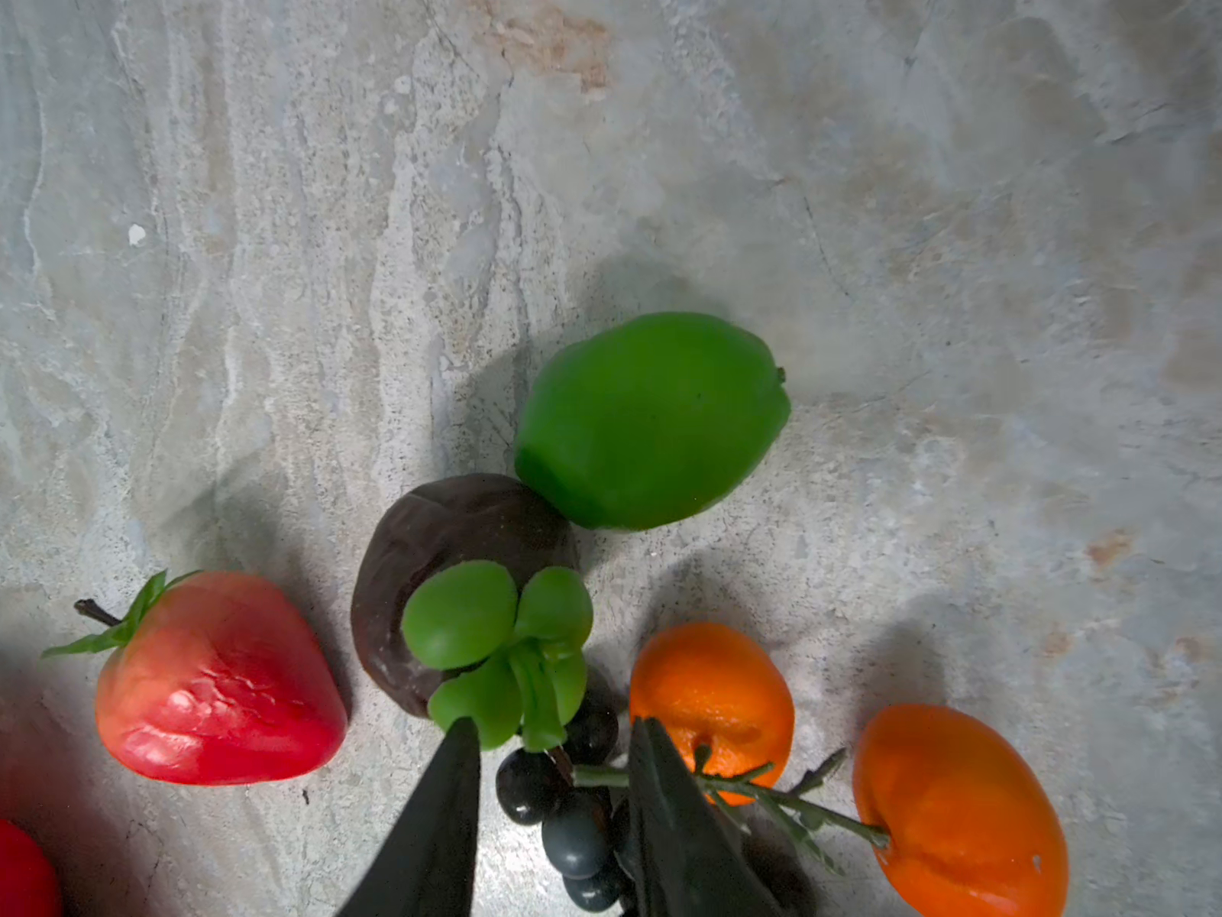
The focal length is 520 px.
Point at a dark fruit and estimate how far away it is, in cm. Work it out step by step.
Position in the image: (528, 781)
Endpoints: (500, 804), (555, 767)
Size in the image = √((555 − 500)² + (804 − 767)²) = 66 px
True size ≈ 1.8 cm
Distance from the camera = focal length × true size / size in the image = 520 × 1.8 / 66 = 14.2 cm
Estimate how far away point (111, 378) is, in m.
0.208
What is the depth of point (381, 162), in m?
0.174
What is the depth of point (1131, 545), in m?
0.128
